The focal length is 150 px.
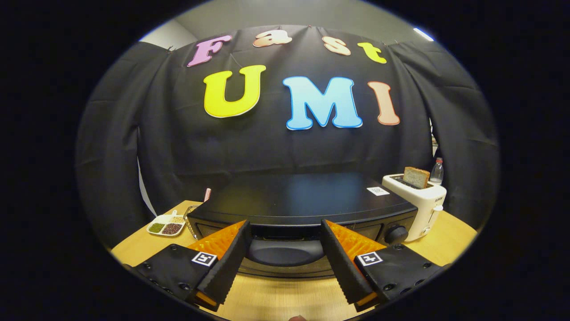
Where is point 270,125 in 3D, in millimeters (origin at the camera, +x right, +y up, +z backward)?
(-77, 189, -573)

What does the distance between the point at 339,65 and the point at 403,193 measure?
0.729 metres

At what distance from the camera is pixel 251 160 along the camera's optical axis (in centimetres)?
59.0

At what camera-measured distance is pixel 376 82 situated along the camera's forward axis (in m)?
0.557

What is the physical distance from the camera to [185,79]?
50.4 centimetres

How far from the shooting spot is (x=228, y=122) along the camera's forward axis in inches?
22.02

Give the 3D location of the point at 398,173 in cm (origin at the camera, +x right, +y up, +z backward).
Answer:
(59.6, -4.3, -63.4)

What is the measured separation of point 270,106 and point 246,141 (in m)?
0.194

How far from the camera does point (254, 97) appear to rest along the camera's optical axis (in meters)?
0.548

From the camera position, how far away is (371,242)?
0.085m

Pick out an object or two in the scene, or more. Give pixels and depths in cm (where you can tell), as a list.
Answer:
- clear bottle (437, 171)
- round knob (395, 234): 13.6 cm
- black toaster oven (303, 200): 20.6 cm
- wooden table (285, 298)
- white pop-up toaster (423, 203)

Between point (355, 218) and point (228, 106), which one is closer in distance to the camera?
point (355, 218)

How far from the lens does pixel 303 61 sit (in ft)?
1.763

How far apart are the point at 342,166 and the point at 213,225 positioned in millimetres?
573

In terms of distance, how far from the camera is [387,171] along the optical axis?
2.064 feet

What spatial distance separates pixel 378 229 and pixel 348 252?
10.1 centimetres

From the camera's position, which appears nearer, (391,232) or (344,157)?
(391,232)

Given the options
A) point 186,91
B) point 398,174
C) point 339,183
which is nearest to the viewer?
point 339,183
